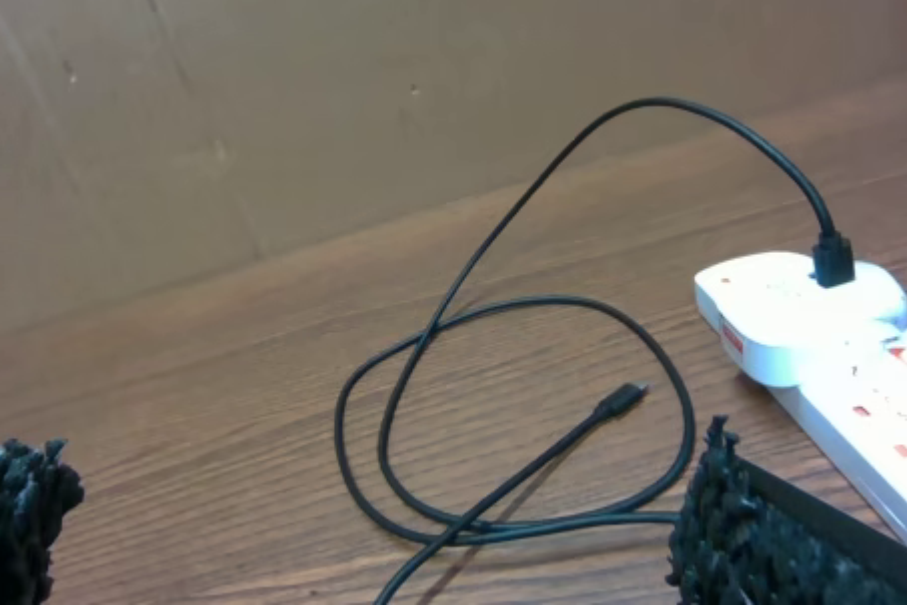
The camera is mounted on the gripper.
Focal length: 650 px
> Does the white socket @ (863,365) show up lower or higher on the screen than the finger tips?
In the 2D image, the white socket @ (863,365) appears higher than the finger tips.
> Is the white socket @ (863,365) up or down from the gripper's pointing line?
Move the gripper down.
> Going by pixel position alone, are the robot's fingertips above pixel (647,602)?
Yes.
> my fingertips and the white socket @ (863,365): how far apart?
That's about 0.279 metres.
